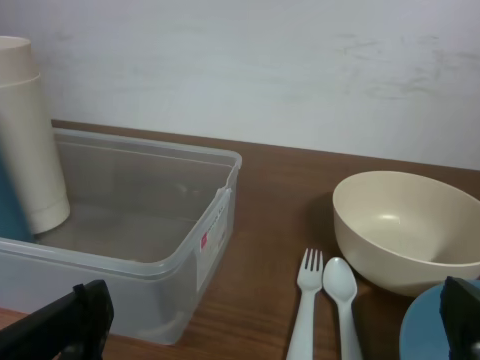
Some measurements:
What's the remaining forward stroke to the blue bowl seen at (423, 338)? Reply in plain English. It's 8.9 centimeters.
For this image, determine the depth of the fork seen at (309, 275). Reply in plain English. Depth: 32.8 centimeters.
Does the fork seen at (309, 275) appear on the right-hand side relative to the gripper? Yes
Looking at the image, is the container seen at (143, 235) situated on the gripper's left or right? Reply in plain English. I'm going with left.
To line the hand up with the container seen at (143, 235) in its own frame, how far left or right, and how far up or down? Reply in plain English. The alignment correction needed for the container seen at (143, 235) in the tool frame is 14.9 centimeters to the left and 14.8 centimeters down.
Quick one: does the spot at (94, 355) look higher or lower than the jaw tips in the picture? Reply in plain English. In the picture, the spot at (94, 355) appears lower than the jaw tips.
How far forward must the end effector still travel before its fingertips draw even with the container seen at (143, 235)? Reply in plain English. The container seen at (143, 235): 24.6 centimeters.
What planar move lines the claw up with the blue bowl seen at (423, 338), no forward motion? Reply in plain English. 10.9 centimeters to the right and 12.6 centimeters down to line up with the blue bowl seen at (423, 338).
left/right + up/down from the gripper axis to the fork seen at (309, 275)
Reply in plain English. To line the gripper up with the fork seen at (309, 275) in its own frame, it should move 4.1 centimeters to the right and 15.4 centimeters down.
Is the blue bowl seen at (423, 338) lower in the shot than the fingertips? Yes.
